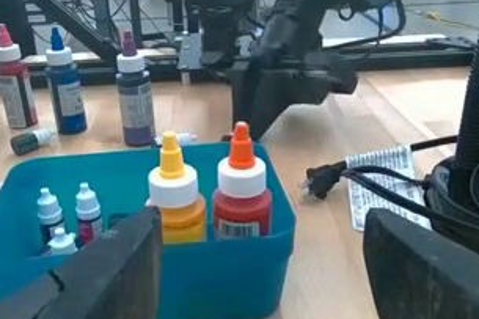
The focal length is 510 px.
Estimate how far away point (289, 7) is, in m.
0.524
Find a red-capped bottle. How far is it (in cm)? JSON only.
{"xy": [242, 197], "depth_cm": 27.6}
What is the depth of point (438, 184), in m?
0.395
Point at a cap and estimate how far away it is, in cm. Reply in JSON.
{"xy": [173, 183], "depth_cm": 26.9}
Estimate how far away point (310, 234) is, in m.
0.388
